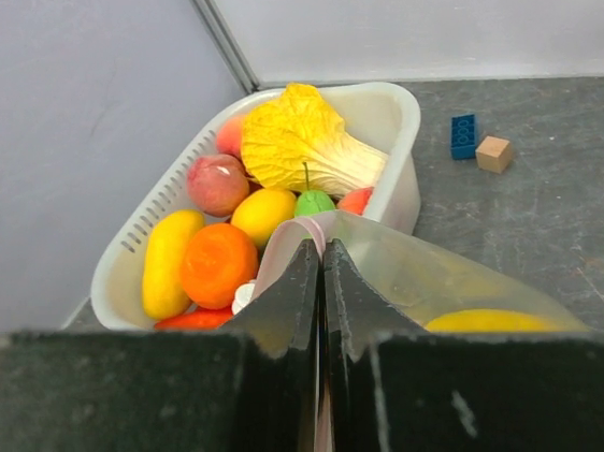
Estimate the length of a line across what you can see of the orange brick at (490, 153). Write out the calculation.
Real size ≈ 4.4 cm
Opposite edges: (476, 149), (511, 159)
Size in the image = √((511 - 476)² + (159 - 149)²) = 36 px
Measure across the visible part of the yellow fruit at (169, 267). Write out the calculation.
Real size ≈ 11.5 cm
Opposite edges: (161, 318), (179, 211)
Size in the image = √((179 - 161)² + (318 - 211)²) = 109 px
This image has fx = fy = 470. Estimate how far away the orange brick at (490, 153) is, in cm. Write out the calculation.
Distance = focal length × real size / size in the image = 470 × 4.4 / 36 = 57.4 cm
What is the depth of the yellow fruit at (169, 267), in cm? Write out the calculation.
Distance = focal length × real size / size in the image = 470 × 11.5 / 109 = 49.6 cm
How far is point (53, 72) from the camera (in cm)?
68.0
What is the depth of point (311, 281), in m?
0.10
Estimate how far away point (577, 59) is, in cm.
63.1
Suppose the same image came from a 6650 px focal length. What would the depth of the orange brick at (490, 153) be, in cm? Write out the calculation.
Distance = focal length × real size / size in the image = 6650 × 4.4 / 36 = 812.8 cm
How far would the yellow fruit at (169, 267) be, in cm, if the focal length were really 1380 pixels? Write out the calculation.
Distance = focal length × real size / size in the image = 1380 × 11.5 / 109 = 145.6 cm
